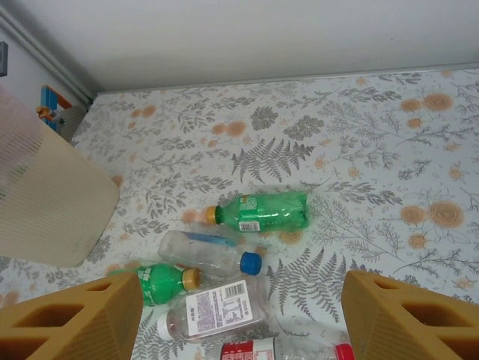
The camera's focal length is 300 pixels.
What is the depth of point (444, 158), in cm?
43.9
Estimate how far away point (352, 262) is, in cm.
41.2
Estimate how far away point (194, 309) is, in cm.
41.0
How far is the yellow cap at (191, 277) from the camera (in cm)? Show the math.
Real size ≈ 3.0 cm
Edges: (191, 268), (191, 289)
Size in pixels = 289 - 268 = 21 px
Distance = focal length * real size / size in pixels = 300 * 3.0 / 21 = 42.9 cm
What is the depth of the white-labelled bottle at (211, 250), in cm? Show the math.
Real size ≈ 5.6 cm
Edges: (205, 273), (215, 236)
Size in pixels = sqrt((215 - 205)^2 + (273 - 236)^2) = 38 px
Distance = focal length * real size / size in pixels = 300 * 5.6 / 38 = 44.2 cm
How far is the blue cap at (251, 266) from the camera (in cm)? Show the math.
Real size ≈ 3.0 cm
Edges: (251, 253), (251, 274)
Size in pixels = 274 - 253 = 21 px
Distance = focal length * real size / size in pixels = 300 * 3.0 / 21 = 42.9 cm
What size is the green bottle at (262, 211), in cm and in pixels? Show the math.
Real size ≈ 16.0 cm
Edges: (206, 211), (307, 211)
Size in pixels = 307 - 206 = 101 px
